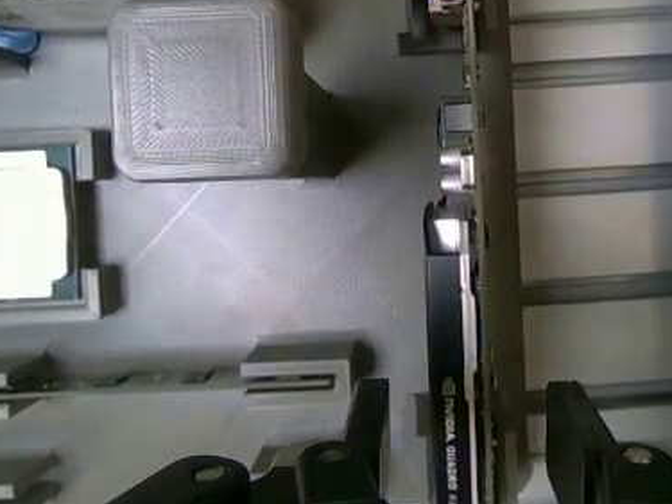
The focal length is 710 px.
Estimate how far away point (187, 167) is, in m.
0.111
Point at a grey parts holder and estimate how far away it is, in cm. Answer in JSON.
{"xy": [314, 286], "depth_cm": 24.8}
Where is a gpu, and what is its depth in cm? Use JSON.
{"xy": [472, 286], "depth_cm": 17.5}
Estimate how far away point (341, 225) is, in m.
0.248
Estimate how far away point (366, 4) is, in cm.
24.8
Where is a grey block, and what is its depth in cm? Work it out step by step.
Pixel: (206, 88)
Edge pixels: (110, 93), (303, 83)
Span in the image = √((303 − 110)² + (93 − 83)²) = 193 px
Real span ≈ 3.0 cm
Distance = focal length × real span ÷ span in the image = 710 × 3.0 ÷ 193 = 11.0 cm
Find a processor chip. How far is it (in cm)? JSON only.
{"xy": [9, 239], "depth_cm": 23.3}
